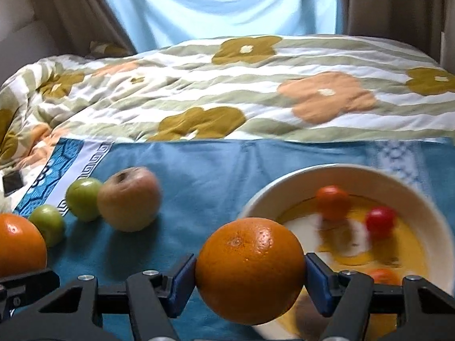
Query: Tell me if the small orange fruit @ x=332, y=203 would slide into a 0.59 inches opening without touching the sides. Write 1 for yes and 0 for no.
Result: 0
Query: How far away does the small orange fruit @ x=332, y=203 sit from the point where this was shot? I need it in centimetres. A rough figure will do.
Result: 27 centimetres.
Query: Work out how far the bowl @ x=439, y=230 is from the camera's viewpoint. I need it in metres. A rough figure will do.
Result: 0.23 metres.
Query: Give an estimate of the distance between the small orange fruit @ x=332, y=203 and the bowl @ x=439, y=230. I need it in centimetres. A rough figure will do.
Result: 11 centimetres.
